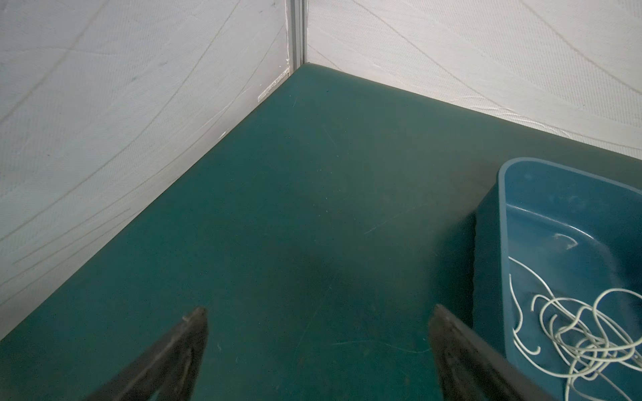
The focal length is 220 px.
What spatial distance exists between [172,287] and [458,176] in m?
0.366

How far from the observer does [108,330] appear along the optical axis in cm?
19.6

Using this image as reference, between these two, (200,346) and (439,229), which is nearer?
(200,346)

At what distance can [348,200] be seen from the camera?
0.936ft

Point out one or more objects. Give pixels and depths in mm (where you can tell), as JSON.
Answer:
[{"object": "blue plastic tray", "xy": [490, 264], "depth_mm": 194}, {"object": "bunched white cables", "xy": [583, 333]}]

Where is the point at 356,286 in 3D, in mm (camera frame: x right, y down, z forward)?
(39, 88, 224)

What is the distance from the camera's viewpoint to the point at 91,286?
0.710 ft

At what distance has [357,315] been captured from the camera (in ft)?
0.688

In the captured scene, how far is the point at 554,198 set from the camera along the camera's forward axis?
25.5 centimetres

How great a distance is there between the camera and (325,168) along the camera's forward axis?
31.6cm

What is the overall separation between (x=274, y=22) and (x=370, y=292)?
0.449 meters

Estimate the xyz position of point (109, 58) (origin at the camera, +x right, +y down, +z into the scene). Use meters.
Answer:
(-0.199, -0.120, 0.216)

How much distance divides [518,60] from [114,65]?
21.26 inches

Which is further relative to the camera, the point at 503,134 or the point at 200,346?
the point at 503,134

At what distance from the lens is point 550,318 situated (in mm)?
209

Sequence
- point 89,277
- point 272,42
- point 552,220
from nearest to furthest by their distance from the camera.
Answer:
1. point 89,277
2. point 552,220
3. point 272,42

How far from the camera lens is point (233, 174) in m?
0.304

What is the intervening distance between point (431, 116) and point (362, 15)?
21.3 centimetres
